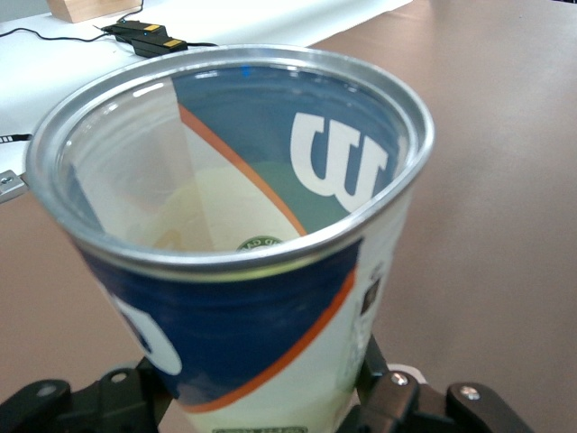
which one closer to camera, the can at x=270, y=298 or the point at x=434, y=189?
The nearer one is the can at x=270, y=298.

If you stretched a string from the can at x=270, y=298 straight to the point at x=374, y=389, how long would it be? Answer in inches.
My estimate is 2.3 inches.

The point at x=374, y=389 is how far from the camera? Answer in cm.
Maybe 10.6 centimeters.

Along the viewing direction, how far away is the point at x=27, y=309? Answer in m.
I'd estimate 0.265 meters.

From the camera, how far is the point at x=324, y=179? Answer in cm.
The camera is 13.4 centimeters from the point at x=324, y=179.

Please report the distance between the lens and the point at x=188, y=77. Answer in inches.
The depth is 4.7 inches.

